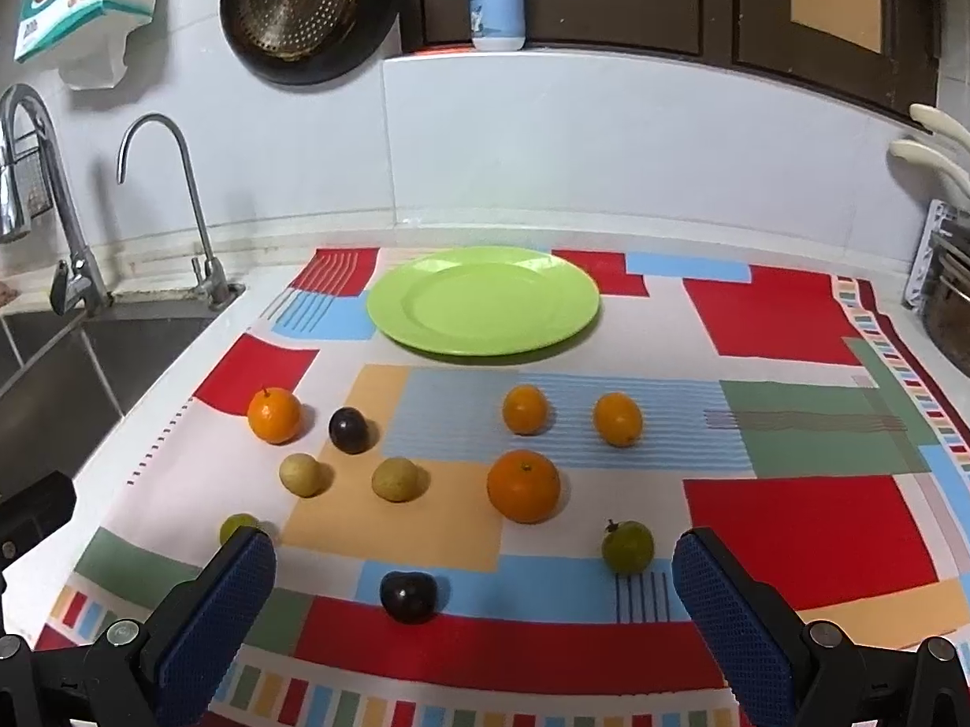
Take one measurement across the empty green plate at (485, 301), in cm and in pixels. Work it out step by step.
True span: about 22.0 cm
Edge pixels: (366, 302), (601, 302)
Apparent span = 601 - 366 = 235 px
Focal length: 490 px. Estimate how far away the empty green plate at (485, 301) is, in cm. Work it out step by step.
Depth = focal length * true span / apparent span = 490 * 22.0 / 235 = 45.9 cm
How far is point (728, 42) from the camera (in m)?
0.413
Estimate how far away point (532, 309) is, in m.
0.451
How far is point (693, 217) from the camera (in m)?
0.505
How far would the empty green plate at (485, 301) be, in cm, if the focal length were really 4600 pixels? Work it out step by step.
Depth = focal length * true span / apparent span = 4600 * 22.0 / 235 = 430.6 cm
